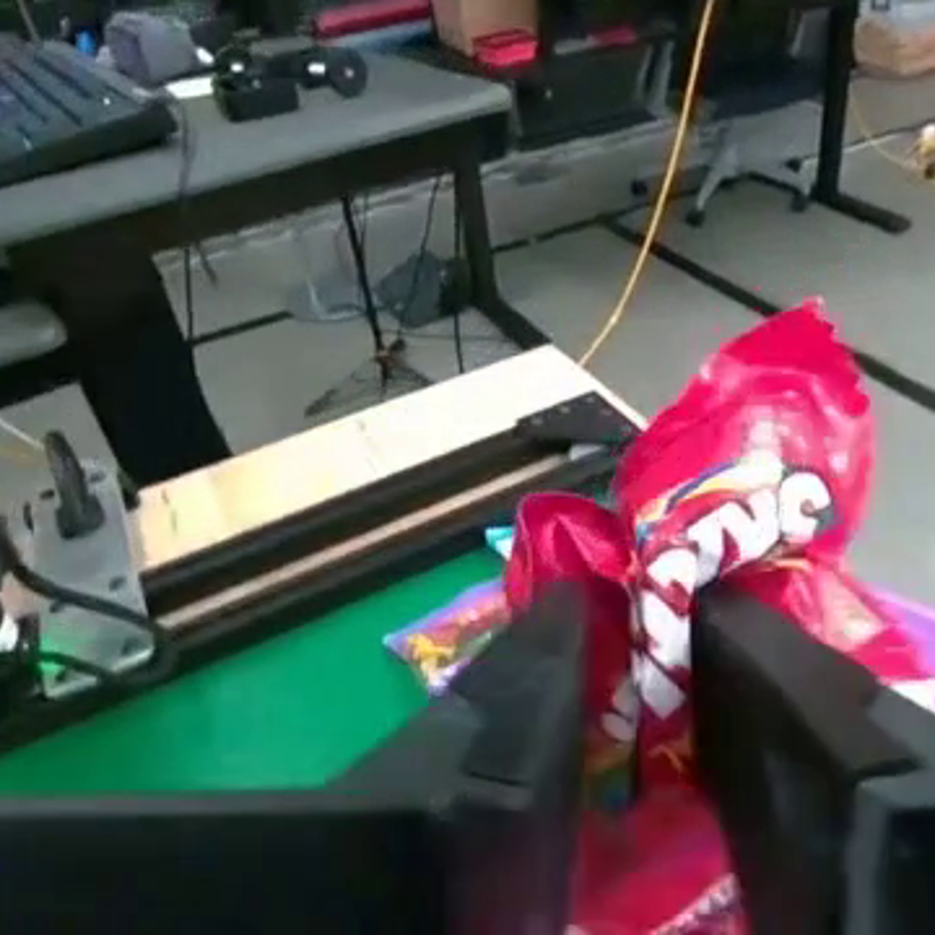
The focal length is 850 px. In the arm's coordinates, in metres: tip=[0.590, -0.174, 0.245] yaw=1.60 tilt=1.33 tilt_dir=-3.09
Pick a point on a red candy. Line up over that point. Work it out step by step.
Red candy: at (744, 531)
Where the gripper would land: (650, 617)
Error right in the picture ≈ 0.012 m
Error up in the picture ≈ -0.001 m
Picture right, in the arm's axes = (cos(yaw), sin(yaw)) = (cos(1.60), sin(1.60)) = (-0.029, 1.000)
Picture up, in the arm's axes = (-sin(yaw), cos(yaw)) = (-1.000, -0.029)
Move = error right × picture right + error up × picture up = 0.012 × (-0.029, 1.000) + (-0.001) × (-1.000, -0.029) = (0.001, 0.012) m
New position = tip + move = (0.590, -0.174) + (0.001, 0.012) = (0.591, -0.162) m
Length of the move = √(0.001² + 0.012²) = 0.012 m
Lined up before moving (within 0.02 m)? 0.012 < 0.02, so yes
